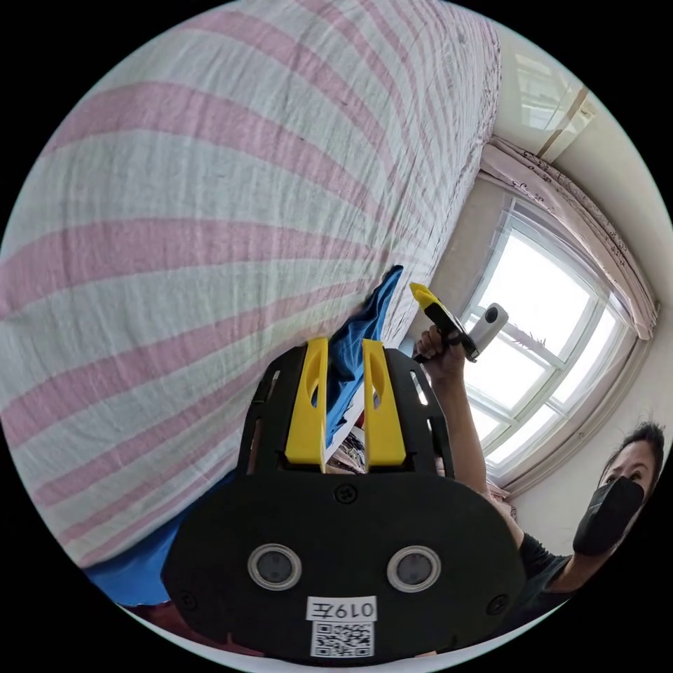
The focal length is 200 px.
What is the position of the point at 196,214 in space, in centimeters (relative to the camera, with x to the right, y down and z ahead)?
(-4.1, -3.6, 4.1)

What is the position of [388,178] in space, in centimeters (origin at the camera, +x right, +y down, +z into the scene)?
(4.0, -13.3, 12.7)

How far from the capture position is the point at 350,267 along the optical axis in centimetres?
16.3

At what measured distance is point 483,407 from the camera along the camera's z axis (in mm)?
2261

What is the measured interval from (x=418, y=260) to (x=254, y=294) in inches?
20.63

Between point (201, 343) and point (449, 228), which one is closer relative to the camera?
point (201, 343)

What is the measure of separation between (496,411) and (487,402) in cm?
26.0

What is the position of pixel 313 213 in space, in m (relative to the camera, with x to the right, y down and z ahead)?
(-0.013, -0.062, 0.084)

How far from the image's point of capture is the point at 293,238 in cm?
8.4

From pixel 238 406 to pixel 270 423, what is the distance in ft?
0.205

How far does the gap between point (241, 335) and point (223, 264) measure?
0.130 feet

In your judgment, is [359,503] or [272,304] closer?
[359,503]

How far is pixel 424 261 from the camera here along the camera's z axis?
23.06 inches

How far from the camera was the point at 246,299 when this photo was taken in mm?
80

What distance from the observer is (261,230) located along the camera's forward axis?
6.5 cm

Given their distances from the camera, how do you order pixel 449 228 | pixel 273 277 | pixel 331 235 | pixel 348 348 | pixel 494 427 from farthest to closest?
1. pixel 494 427
2. pixel 449 228
3. pixel 348 348
4. pixel 331 235
5. pixel 273 277

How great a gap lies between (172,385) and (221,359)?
1.06 inches

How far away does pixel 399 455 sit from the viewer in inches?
2.45

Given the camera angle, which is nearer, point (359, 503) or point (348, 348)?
point (359, 503)

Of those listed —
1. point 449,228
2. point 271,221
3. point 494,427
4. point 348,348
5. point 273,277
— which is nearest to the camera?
point 271,221

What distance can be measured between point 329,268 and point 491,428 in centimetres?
363.5

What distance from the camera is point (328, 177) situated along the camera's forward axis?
0.075 metres

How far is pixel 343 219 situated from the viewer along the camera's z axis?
0.361ft
